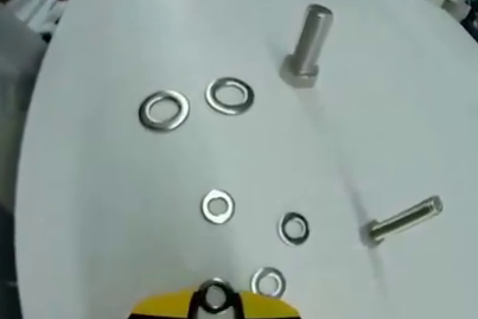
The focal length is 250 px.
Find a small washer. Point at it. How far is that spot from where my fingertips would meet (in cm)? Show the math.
Where the fingertips would meet: at (214, 298), depth ≈ 12.5 cm
Small washer: at (225, 82), depth ≈ 17.7 cm
Ahead = object depth − fingertip depth = 17.7 − 12.5 = 5.2 cm
Right of the fingertips ≈ 1.0 cm
Down from the fingertips ≈ -13.7 cm
Total distance = √(ahead² + right² + down²) = √(5.2² + 1.0² + (-13.7)²) = 14.7 cm
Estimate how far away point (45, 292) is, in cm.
11.8
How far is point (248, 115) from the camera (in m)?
0.165
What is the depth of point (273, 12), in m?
0.227
